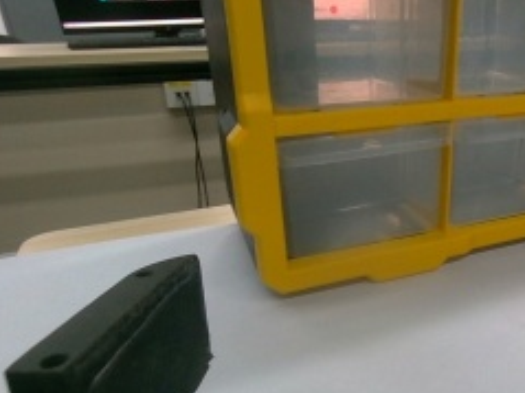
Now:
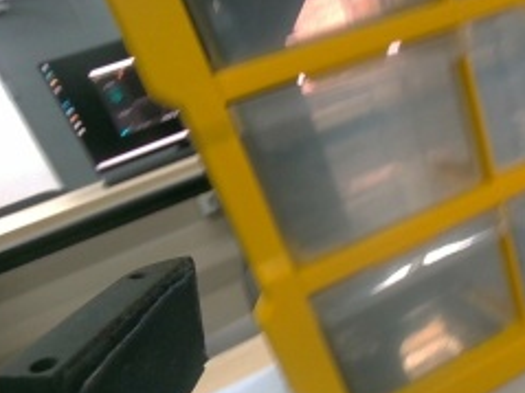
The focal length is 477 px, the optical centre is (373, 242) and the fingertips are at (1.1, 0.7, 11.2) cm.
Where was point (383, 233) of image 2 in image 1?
[351, 110]
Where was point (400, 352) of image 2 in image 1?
[334, 230]
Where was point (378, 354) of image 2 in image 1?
[316, 226]
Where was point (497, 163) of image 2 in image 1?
[459, 89]
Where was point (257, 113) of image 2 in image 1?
out of view
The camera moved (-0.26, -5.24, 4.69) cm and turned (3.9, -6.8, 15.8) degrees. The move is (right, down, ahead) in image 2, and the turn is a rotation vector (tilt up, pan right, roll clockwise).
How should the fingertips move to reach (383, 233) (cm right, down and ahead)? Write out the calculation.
Same point in image 1: (351, 110)
Lens distortion: small
Corrected for the turn = (351, 110) rotated by (-3.9, 6.8, -15.8) degrees = (377, 147)
Disparity in y = 147 - 233 = -86 px
Pixels from centre = 147 - 242 = -95 px
Depth = (focal length * move down - pixels from centre * move ahead) / disparity = (477 * (-5.24) - (-95) * 4.69) / (-86) = (-2499.48 - (-445.55)) / (-86) = -2053.93 / (-86) = 23.9 cm
Right of the camera = (x - centre x) * depth / focal length = (383 - 373) * 23.9 / 477 = 0.5 cm
Down from the camera = (y - centre y) * depth / focal length = (233 - 242) * 23.9 / 477 = -0.5 cm
From the fingertips = (right, down, depth) - fingertips = (0.5, -0.5, 23.9) - (1.1, 0.7, 11.2) = (-0.6, -1.2, 12.7) cm
Between the fingers? no
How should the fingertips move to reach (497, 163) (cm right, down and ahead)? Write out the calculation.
Same point in image 1: (459, 89)
Lens distortion: small
Corrected for the turn = (459, 89) rotated by (-3.9, 6.8, -15.8) degrees = (475, 95)
Disparity in y = 95 - 163 = -68 px
Pixels from centre = 95 - 242 = -147 px
Depth = (focal length * move down - pixels from centre * move ahead) / disparity = (477 * (-5.24) - (-147) * 4.69) / (-68) = (-2499.48 - (-689.43)) / (-68) = -1810.05 / (-68) = 26.6 cm
Right of the camera = (x - centre x) * depth / focal length = (497 - 373) * 26.6 / 477 = 6.9 cm
Down from the camera = (y - centre y) * depth / focal length = (163 - 242) * 26.6 / 477 = -4.4 cm
From the fingertips = (right, down, depth) - fingertips = (6.9, -4.4, 26.6) - (1.1, 0.7, 11.2) = (5.8, -5.1, 15.4) cm
Between the fingers? no
